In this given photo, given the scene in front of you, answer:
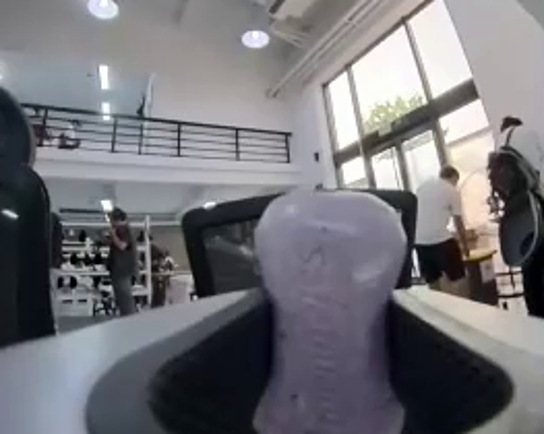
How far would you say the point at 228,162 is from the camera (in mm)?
5675

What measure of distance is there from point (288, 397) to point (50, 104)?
626.0 cm

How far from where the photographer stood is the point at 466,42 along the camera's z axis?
2.97 meters

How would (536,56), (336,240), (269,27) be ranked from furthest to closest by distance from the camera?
(269,27) → (536,56) → (336,240)

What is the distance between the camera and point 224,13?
5.14m

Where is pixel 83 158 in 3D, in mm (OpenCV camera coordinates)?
(-3087, -826, 4827)

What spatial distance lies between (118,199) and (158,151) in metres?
1.04

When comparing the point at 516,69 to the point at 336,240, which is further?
the point at 516,69

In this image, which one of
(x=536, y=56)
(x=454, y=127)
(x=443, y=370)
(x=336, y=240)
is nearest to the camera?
(x=443, y=370)

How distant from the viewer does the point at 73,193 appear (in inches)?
195.48

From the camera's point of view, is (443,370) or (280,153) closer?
(443,370)

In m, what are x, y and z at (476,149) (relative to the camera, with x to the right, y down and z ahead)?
(2.602, -0.767, 3.383)

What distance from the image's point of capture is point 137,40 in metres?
5.05

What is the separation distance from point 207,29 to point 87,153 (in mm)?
3222

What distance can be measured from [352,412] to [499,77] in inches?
156.55

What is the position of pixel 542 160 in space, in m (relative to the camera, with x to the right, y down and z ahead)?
(1.793, -0.292, 1.589)

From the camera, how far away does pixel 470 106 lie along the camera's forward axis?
10.921ft

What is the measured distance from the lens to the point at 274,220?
0.344 feet

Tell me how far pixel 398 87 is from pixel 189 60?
3970 mm

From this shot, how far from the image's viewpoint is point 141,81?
17.436 ft

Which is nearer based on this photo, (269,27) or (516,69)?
(516,69)

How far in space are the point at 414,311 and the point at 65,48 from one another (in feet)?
20.83

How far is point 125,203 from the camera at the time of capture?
5.28 metres
